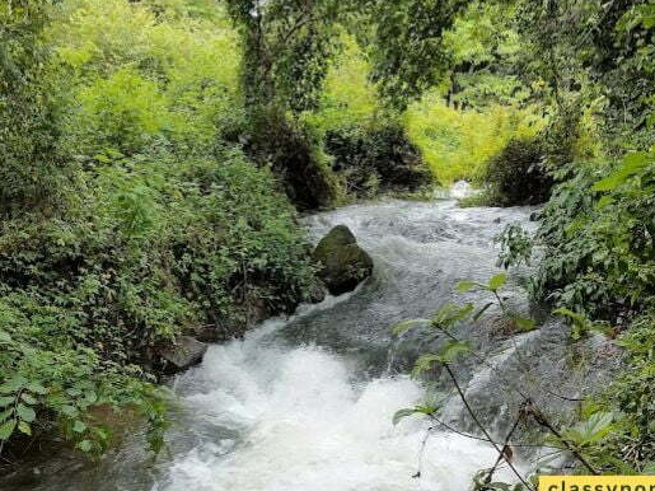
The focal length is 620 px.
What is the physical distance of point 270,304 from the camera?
8248 mm

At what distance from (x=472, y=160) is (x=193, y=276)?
9.62 meters

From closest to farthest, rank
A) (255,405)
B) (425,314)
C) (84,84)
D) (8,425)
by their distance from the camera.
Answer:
1. (8,425)
2. (255,405)
3. (425,314)
4. (84,84)

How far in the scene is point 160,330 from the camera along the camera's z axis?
6149 millimetres

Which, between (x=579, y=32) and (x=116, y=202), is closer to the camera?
(x=579, y=32)

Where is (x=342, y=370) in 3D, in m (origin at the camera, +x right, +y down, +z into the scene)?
(0.17, 1.39, 6.89)

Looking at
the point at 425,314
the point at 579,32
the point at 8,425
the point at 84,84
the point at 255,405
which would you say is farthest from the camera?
the point at 84,84

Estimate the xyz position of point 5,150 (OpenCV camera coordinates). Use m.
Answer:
(-3.04, -0.90, 5.80)

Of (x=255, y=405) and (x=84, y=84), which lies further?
(x=84, y=84)

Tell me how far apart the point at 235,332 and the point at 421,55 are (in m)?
4.09

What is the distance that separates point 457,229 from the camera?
1132cm

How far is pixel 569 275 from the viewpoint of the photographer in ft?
18.5

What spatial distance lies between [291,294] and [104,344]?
3130 mm

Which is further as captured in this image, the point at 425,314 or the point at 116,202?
the point at 425,314

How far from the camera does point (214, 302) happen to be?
7508 millimetres

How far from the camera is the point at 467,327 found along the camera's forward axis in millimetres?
6938

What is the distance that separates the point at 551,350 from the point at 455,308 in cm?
382

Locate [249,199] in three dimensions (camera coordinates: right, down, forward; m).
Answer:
(-1.13, -0.67, 8.99)

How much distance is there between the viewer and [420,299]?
8.32 metres

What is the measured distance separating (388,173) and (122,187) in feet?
33.0

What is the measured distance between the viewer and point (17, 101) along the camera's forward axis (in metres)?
5.46

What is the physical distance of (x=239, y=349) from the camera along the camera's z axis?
24.1ft

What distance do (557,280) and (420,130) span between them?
11.8 meters
